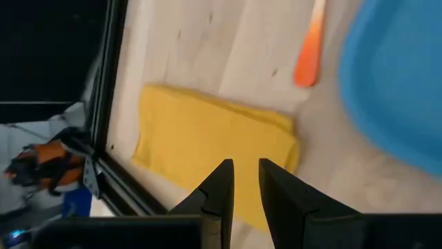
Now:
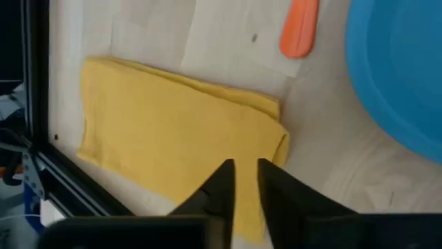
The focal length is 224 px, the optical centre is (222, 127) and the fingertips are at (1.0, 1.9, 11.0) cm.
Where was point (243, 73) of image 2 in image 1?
[265, 98]
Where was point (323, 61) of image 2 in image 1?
[326, 89]
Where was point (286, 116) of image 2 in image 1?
[299, 131]
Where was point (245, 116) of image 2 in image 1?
[265, 131]
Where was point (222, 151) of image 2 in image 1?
[246, 158]
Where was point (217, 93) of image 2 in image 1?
[245, 113]
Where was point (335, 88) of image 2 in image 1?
[336, 110]
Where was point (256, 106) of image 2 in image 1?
[274, 123]
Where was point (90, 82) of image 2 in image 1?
[147, 103]
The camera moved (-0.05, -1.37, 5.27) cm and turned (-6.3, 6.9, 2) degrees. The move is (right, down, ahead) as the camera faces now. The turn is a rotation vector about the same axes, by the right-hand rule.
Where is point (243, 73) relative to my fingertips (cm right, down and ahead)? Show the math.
Same point in image 1: (265, 98)
Lens distortion: small
Without the rotation = (265, 98) rotated by (6.3, -6.9, -2) degrees = (237, 72)
Shift in x = 237 - 243 = -6 px, too small to triangulate
Depth by eye ~ 17.0 cm
Right of the camera = (x - centre x) * depth / focal length = (243 - 222) * 17.0 / 224 = 1.6 cm
Down from the camera = (y - centre y) * depth / focal length = (73 - 127) * 17.0 / 224 = -4.1 cm
From the fingertips = (right, down, depth) - fingertips = (1.6, -4.1, 17.0) - (1.0, 1.9, 11.0) = (0.6, -6.0, 6.0) cm
Would closing now pinch that exact spot? no
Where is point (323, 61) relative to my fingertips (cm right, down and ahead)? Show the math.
Same point in image 1: (326, 89)
Lens distortion: small
Without the rotation = (326, 89) rotated by (6.3, -6.9, -2) degrees = (295, 62)
Shift in x = 295 - 323 = -28 px
Pixels from centre = 295 - 222 = 73 px
Depth = (focal length * move right - pixels from centre * move ahead) / shift = (224 * (-0.05) - 73 * 5.27) / (-28) = (-11.2 - 384.71) / (-28) = -395.91 / (-28) = 14.1 cm
Right of the camera = (x - centre x) * depth / focal length = (323 - 222) * 14.1 / 224 = 6.4 cm
Down from the camera = (y - centre y) * depth / focal length = (61 - 127) * 14.1 / 224 = -4.2 cm
From the fingertips = (right, down, depth) - fingertips = (6.4, -4.2, 14.1) - (1.0, 1.9, 11.0) = (5.4, -6.1, 3.1) cm
Would closing now pinch that exact spot? no
